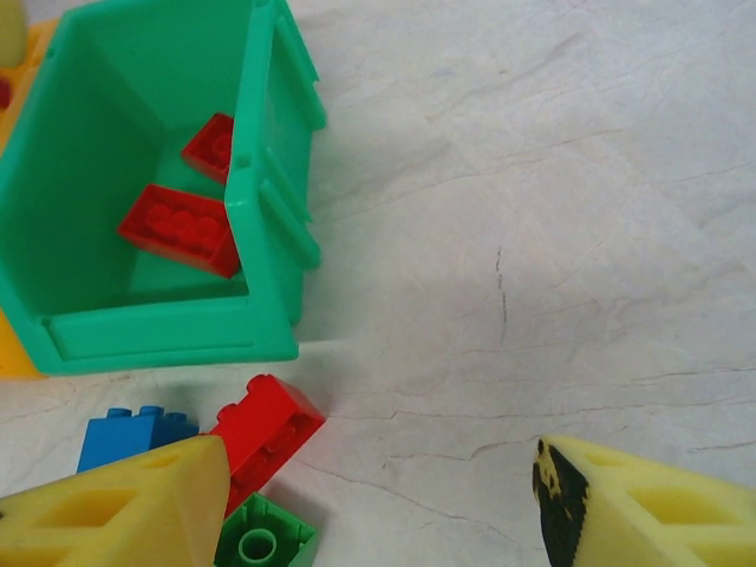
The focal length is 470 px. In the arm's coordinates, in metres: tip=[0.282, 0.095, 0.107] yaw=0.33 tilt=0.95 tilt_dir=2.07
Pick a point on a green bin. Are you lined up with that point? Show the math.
Green bin: pixel (167, 337)
Going straight down, the gripper lands at: (437, 489)
Error right in the picture ≈ -0.101 m
Error up in the picture ≈ 0.056 m
Picture right, in the arm's axes = (cos(yaw), sin(yaw)) = (cos(0.33), sin(0.33)) = (0.946, 0.324)
Picture up, in the arm's axes = (-sin(yaw), cos(yaw)) = (-0.324, 0.946)
Move = error right × picture right + error up × picture up = -0.101 × (0.946, 0.324) + 0.056 × (-0.324, 0.946) = (-0.114, 0.020) m
Target = tip + move = (0.282, 0.095) + (-0.114, 0.020) = (0.168, 0.115) m
Length of the move = √((-0.114)² + 0.020²) = 0.116 m
Lined up (within 0.02 m)? 0.116 ≥ 0.02, so no
